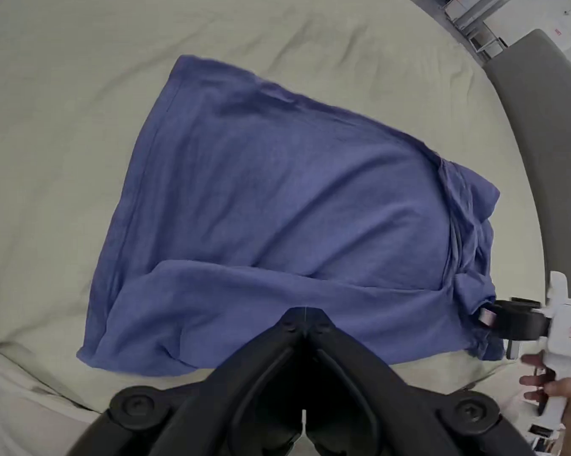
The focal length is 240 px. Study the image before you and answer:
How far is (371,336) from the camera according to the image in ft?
0.756

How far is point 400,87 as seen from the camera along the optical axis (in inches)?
14.24

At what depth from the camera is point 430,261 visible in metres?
0.282

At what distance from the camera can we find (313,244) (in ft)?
0.760

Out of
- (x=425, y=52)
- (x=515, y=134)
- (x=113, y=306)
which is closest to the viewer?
(x=113, y=306)

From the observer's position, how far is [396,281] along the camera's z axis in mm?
256

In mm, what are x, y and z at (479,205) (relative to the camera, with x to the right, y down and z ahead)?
(330, -33, 321)

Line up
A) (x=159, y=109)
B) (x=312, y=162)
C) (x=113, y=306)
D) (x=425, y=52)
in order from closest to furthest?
(x=113, y=306), (x=159, y=109), (x=312, y=162), (x=425, y=52)

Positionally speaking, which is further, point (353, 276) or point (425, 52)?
point (425, 52)

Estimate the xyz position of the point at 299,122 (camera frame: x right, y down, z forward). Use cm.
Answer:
(1.4, -11.9, 25.6)

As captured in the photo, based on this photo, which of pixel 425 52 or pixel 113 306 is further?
pixel 425 52

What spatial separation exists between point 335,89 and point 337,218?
0.187m

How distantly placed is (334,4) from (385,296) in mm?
585

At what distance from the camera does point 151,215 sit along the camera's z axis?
0.182 metres

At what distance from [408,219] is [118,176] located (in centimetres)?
32.5

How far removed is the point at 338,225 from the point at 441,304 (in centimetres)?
19.6

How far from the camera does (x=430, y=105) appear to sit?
0.392m

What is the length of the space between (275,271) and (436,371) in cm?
29.1

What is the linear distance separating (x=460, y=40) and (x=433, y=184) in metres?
6.237

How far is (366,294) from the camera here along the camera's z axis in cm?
23.4

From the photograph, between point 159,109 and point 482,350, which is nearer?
point 159,109

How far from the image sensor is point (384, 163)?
29.2 centimetres

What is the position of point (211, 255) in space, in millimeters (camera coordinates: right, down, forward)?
(-62, 23, 197)
